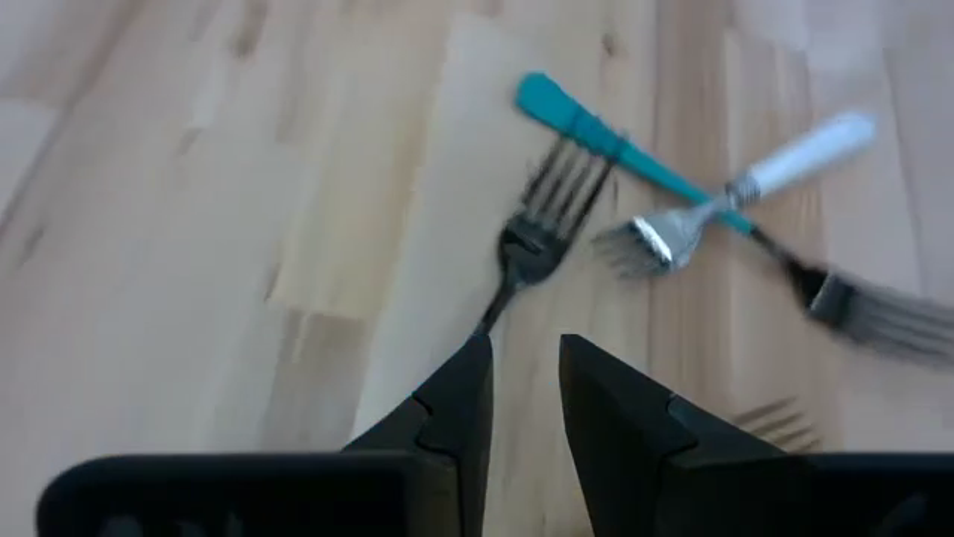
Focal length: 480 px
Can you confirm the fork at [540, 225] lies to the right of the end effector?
yep
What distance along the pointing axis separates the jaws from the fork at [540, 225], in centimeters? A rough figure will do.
9
